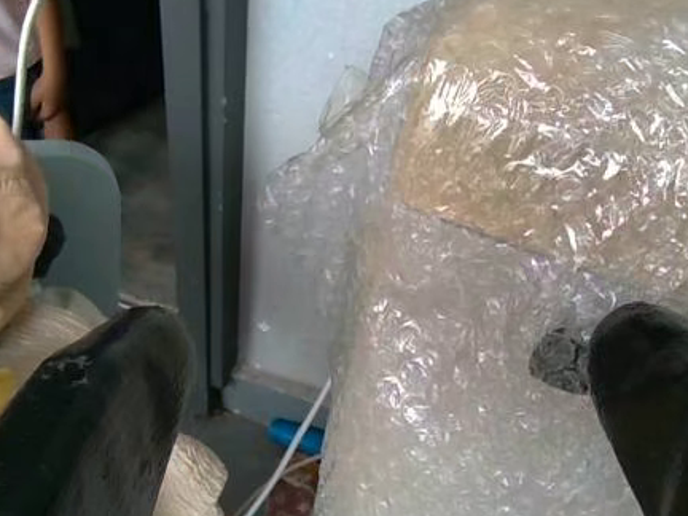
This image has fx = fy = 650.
### What's the range from the camera to the spot at pixel <247, 31>? Report lengths in centimetres. Just the number.
80.3

### Determine whether the spot at pixel <676, 48> or the spot at pixel <438, 427> is closer to the camera.
spot at pixel <676, 48>

### Which has the lower depth value, the spot at pixel <655, 231> or the spot at pixel <174, 363>?
spot at pixel <174, 363>

### What depth would a depth sensor at the camera report for the spot at pixel <586, 152>? Report lengths in centimetres. Just the number.
14.3

### distance camera the spot at pixel <500, 225>
Report lengths in centimetres. Just the number.
15.6

